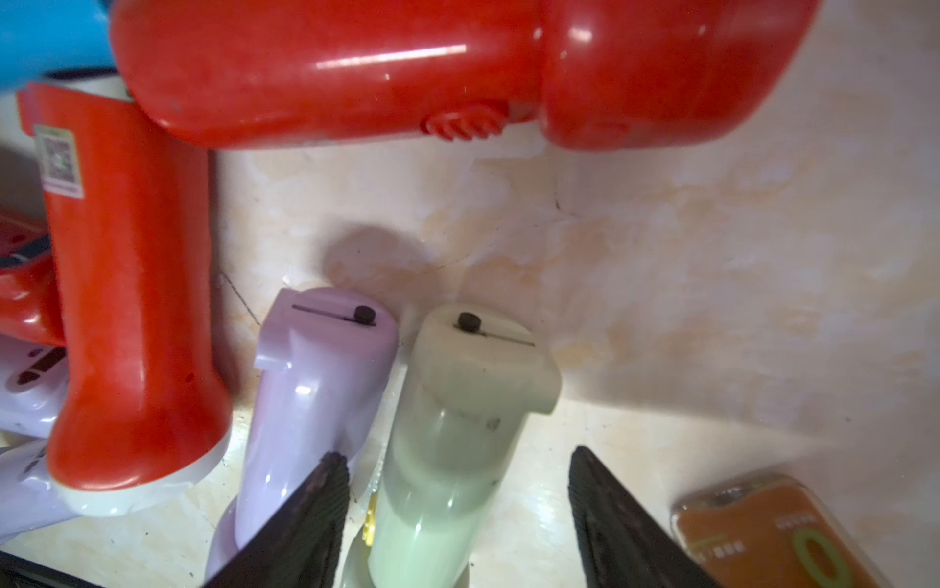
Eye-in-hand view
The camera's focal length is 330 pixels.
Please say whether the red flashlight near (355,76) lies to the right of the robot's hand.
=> no
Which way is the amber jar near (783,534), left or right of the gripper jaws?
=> right
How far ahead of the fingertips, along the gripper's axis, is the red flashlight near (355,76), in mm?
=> about 7 mm
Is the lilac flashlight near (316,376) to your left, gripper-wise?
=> yes
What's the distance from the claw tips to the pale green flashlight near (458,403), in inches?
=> about 1.1 in
